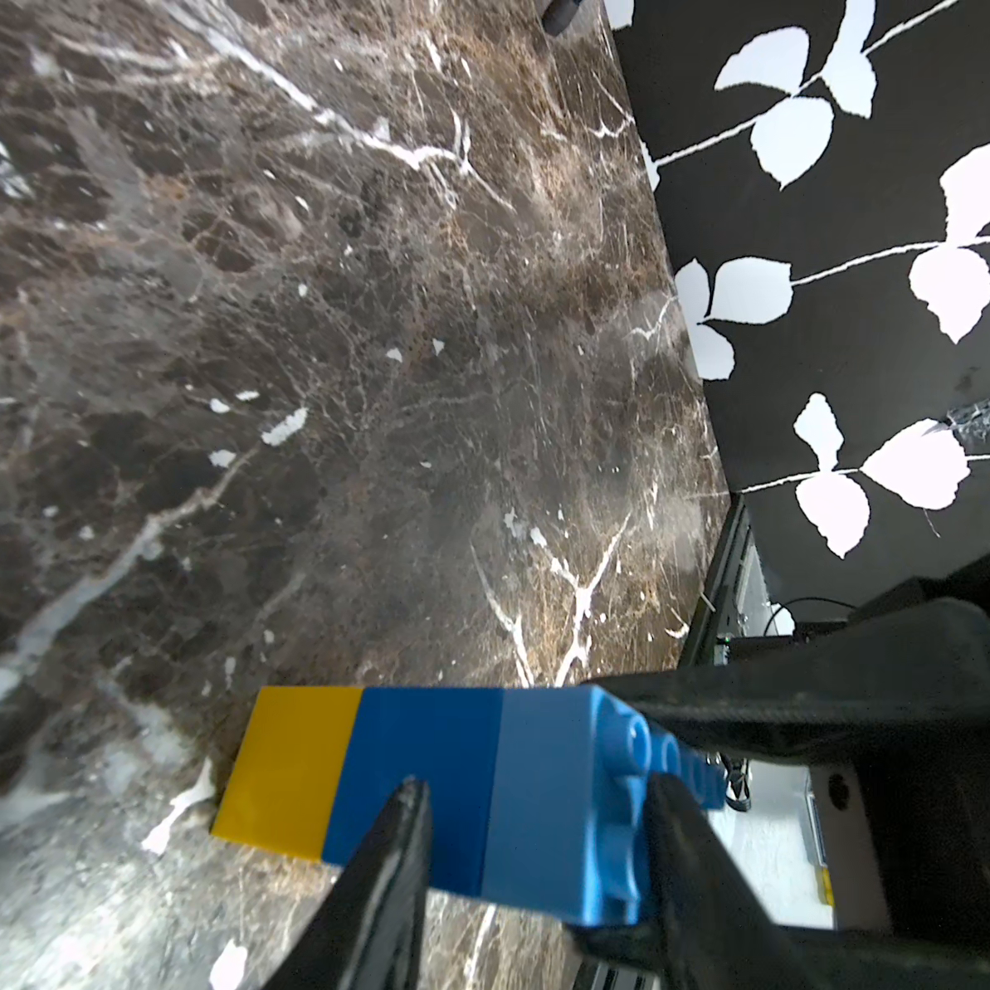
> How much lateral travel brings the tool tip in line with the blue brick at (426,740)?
0.019m left
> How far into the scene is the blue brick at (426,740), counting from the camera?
0.108m
